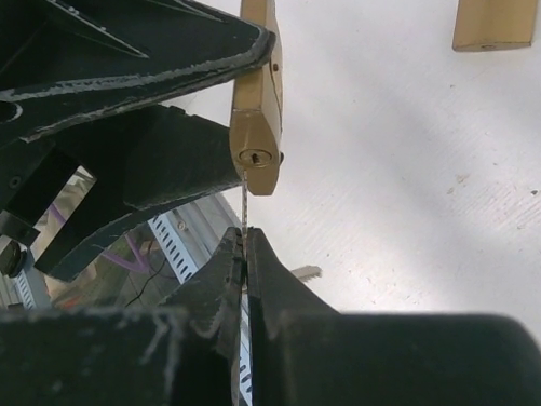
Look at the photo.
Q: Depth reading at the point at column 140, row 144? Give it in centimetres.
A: Close to 20.4 centimeters.
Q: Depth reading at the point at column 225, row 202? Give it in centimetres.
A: Depth: 51.1 centimeters.
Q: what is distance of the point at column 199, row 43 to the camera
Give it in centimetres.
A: Its depth is about 12.8 centimeters.
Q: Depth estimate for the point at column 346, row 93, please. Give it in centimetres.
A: 42.5 centimeters or so.
